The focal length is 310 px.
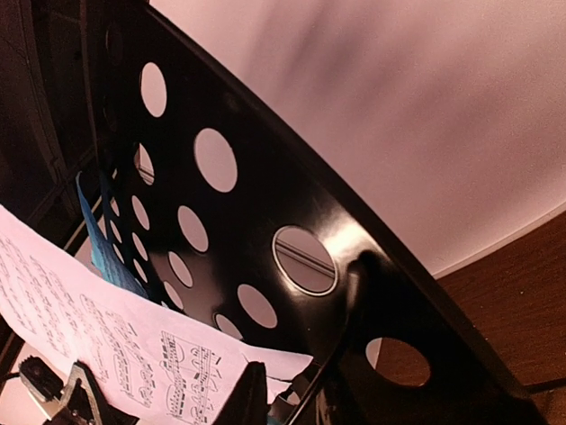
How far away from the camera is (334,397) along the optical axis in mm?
69

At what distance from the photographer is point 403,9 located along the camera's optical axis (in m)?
0.358

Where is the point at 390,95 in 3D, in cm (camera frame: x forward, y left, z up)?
(48.0, -18.5, 20.1)

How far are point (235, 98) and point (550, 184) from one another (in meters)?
0.661

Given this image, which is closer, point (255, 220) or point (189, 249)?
point (255, 220)

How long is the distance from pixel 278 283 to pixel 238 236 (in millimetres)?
21

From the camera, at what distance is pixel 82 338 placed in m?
0.182

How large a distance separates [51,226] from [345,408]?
361.5 cm

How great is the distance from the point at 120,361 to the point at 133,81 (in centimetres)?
18.5

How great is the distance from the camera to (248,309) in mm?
124

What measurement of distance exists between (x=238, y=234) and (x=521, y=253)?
692 mm

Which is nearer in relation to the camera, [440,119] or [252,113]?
[252,113]

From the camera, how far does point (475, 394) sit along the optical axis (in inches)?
2.45

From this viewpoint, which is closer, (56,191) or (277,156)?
(277,156)

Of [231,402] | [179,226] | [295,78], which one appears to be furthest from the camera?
[295,78]

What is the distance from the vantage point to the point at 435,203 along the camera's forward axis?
623mm

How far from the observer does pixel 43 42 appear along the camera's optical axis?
1767 millimetres

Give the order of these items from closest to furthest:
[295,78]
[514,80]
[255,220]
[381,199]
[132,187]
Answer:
[255,220], [132,187], [514,80], [295,78], [381,199]

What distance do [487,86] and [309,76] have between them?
0.311 meters

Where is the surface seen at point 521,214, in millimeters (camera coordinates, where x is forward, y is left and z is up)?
(533, -527, -6)

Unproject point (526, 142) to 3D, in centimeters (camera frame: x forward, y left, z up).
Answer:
(42.0, -44.1, 12.6)

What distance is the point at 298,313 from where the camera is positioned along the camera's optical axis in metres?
0.101

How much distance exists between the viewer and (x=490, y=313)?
1.761 feet
